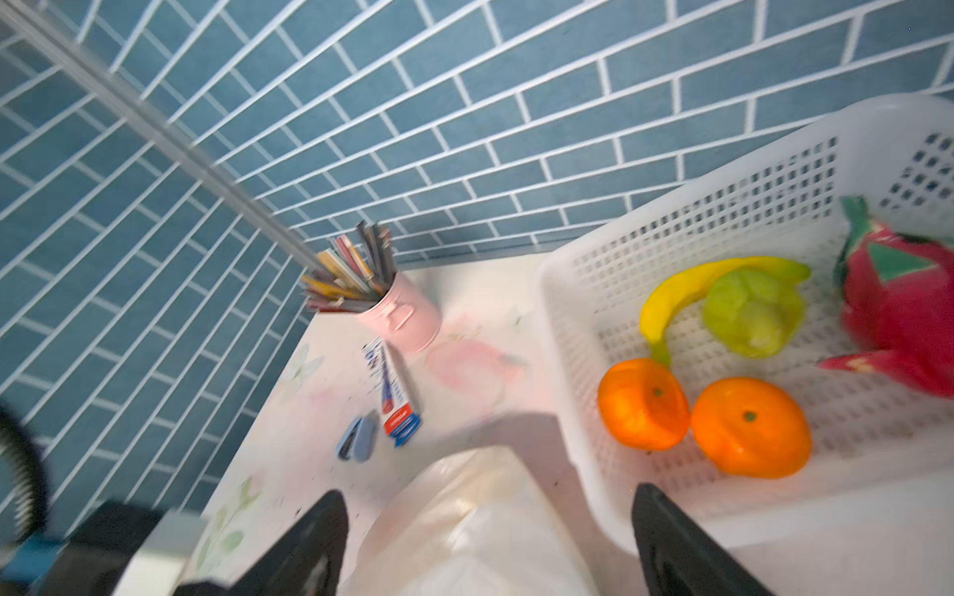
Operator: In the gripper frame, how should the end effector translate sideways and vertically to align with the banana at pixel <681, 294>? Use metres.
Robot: Right: 0.213 m, then down: 0.061 m.
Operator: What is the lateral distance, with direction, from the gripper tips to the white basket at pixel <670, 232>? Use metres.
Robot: Right: 0.193 m.
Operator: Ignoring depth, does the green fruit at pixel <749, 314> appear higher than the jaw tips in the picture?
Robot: Yes.
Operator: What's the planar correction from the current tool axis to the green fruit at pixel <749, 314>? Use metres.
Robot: Right: 0.231 m, then down: 0.047 m.
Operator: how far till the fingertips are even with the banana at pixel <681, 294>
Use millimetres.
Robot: 265 mm.
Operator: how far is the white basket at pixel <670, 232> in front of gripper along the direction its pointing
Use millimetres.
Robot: 278 mm.
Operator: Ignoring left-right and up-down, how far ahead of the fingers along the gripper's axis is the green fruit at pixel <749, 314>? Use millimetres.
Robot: 197 mm.
